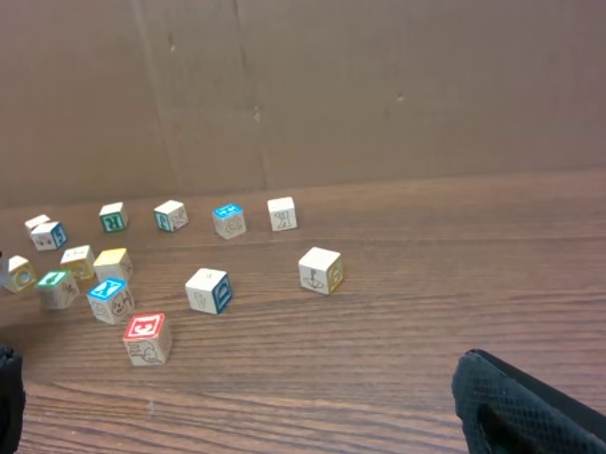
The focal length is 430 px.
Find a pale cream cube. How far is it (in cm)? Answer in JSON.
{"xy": [114, 266], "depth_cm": 47.0}
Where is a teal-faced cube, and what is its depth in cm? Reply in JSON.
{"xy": [114, 214], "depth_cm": 59.9}
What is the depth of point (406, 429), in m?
0.269
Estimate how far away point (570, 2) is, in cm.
46.4
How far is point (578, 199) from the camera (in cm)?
47.1
